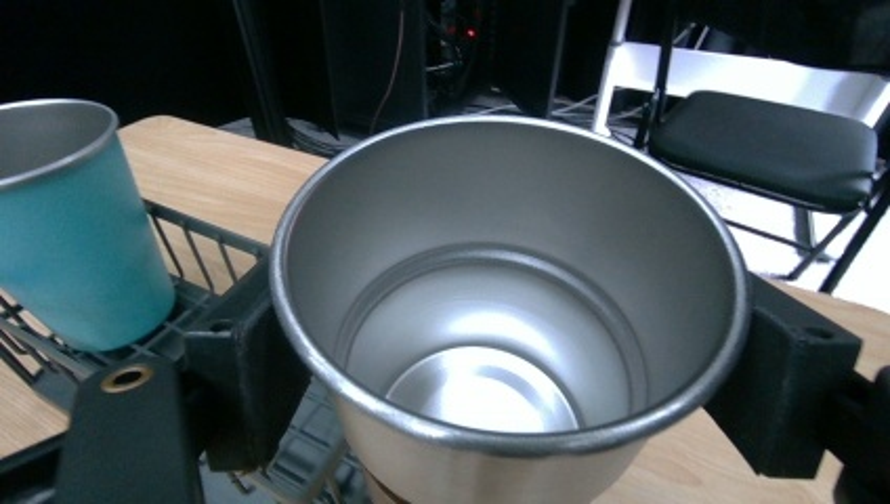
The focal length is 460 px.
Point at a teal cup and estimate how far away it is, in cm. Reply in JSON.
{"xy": [74, 223], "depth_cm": 19.8}
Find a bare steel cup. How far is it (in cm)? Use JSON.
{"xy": [504, 324], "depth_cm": 13.1}
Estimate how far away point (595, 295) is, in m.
0.11
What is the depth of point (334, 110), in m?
1.38
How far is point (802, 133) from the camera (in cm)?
89.9
